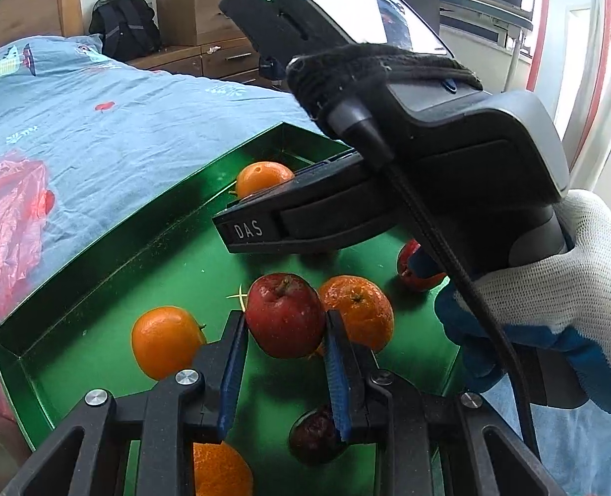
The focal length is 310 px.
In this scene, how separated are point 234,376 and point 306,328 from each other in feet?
0.098

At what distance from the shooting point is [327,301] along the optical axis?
140mm

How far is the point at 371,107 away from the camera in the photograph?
64 mm

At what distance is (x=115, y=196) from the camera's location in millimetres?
230

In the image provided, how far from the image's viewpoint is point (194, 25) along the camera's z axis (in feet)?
3.606

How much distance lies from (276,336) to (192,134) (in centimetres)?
29.1

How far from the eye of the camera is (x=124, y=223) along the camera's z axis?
17.3 centimetres

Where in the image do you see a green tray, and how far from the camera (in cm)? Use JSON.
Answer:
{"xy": [82, 303], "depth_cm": 16.0}

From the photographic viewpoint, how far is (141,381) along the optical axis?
136 mm

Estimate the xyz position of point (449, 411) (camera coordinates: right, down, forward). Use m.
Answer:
(0.040, 0.044, 0.068)

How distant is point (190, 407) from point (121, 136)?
0.374m

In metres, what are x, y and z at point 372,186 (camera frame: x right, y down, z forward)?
(0.017, -0.015, 0.074)

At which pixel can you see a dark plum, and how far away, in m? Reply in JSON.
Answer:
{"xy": [314, 435], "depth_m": 0.110}

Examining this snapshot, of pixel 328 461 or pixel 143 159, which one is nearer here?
pixel 328 461

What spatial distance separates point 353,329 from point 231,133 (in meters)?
0.265

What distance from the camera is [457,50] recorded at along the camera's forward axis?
42.43 inches

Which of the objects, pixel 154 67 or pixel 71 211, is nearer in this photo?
pixel 71 211

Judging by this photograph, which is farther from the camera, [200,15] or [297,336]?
[200,15]

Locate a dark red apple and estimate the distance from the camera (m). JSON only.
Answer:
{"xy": [284, 322], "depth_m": 0.100}

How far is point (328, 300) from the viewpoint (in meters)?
0.140
